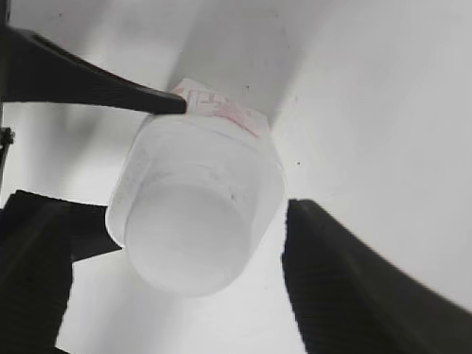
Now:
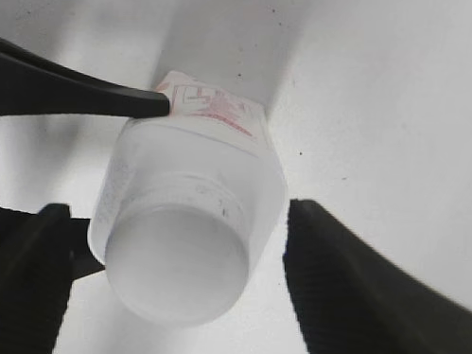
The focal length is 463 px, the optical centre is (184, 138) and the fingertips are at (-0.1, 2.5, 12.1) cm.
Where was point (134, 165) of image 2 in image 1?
[154, 153]
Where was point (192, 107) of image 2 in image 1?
[205, 109]
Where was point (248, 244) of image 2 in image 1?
[250, 228]
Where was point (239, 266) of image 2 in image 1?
[243, 243]
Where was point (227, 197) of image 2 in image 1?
[235, 185]
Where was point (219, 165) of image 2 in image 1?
[228, 158]
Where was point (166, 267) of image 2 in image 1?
[178, 240]
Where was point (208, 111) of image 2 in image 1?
[220, 113]
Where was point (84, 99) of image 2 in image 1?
[113, 94]
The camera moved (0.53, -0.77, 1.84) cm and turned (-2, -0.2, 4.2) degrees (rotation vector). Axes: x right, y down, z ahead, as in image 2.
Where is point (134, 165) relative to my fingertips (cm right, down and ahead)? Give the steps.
Match in image 1: (154, 153)
Lens distortion: small
With the camera's turn undone = (154, 153) rotated by (2, 0.2, -4.2) degrees = (156, 139)
Shift in y = 139 - 165 = -26 px
Pixels from centre = 139 - 138 = 1 px
Depth = (focal length * move down - pixels from centre * move ahead) / shift = (463 * (-0.77) - 1 * 1.84) / (-26) = (-356.51 - 1.84) / (-26) = -358.35 / (-26) = 13.8 cm
Right of the camera = (x - centre x) * depth / focal length = (134 - 184) * 13.8 / 463 = -1.5 cm
Down from the camera = (y - centre y) * depth / focal length = (165 - 138) * 13.8 / 463 = 0.8 cm
Offset = (right, down, depth) - fingertips = (-1.5, 0.8, 13.8) - (-0.1, 2.5, 12.1) = (-1.4, -1.7, 1.7) cm
Is that point where the fingertips would close? no
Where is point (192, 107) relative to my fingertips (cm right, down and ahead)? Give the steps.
Match in image 1: (205, 109)
Lens distortion: small
With the camera's turn undone = (205, 109) rotated by (2, 0.2, -4.2) degrees = (204, 91)
Shift in y = 91 - 107 = -16 px
Pixels from centre = 91 - 138 = -47 px
Depth = (focal length * move down - pixels from centre * move ahead) / shift = (463 * (-0.77) - (-47) * 1.84) / (-16) = (-356.51 - (-86.48)) / (-16) = -270.03 / (-16) = 16.9 cm
Right of the camera = (x - centre x) * depth / focal length = (192 - 184) * 16.9 / 463 = 0.3 cm
Down from the camera = (y - centre y) * depth / focal length = (107 - 138) * 16.9 / 463 = -1.1 cm
Offset = (right, down, depth) - fingertips = (0.3, -1.1, 16.9) - (-0.1, 2.5, 12.1) = (0.4, -3.6, 4.8) cm
Is that point where the fingertips would close? no
